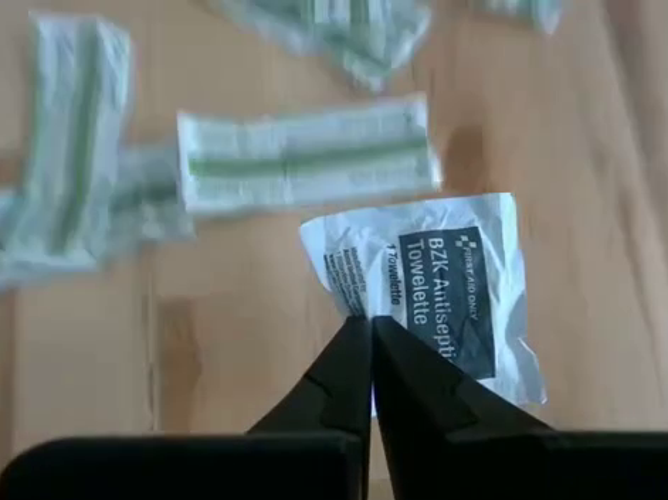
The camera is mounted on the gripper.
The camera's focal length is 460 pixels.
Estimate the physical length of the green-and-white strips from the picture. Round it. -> 9 centimeters
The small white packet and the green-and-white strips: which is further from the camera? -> the green-and-white strips
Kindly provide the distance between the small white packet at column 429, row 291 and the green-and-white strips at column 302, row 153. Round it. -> 7 centimeters
